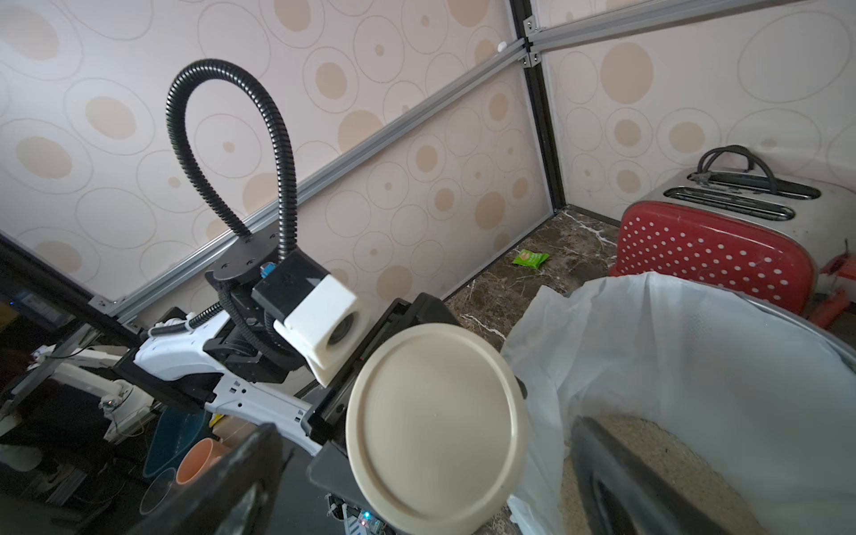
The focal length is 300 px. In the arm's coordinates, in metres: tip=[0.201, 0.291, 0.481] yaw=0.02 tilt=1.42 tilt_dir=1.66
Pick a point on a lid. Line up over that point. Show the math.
Lid: at (435, 428)
Where the gripper would land: (473, 491)
Gap right in the image ≈ -0.011 m
Gap up in the image ≈ 0.020 m
Image right, in the arm's axes = (cos(yaw), sin(yaw)) = (cos(0.02), sin(0.02)) = (1.000, 0.020)
Image up, in the arm's axes = (-sin(yaw), cos(yaw)) = (-0.020, 1.000)
Move = gap right × image right + gap up × image up = -0.011 × (1.000, 0.020) + 0.020 × (-0.020, 1.000) = (-0.011, 0.020) m
New position = tip + move = (0.201, 0.291) + (-0.011, 0.020) = (0.190, 0.311) m
Distance to move = √((-0.011)² + 0.020²) = 0.023 m
Lined up to begin with (within 0.02 m)? 0.023 ≥ 0.02, so no
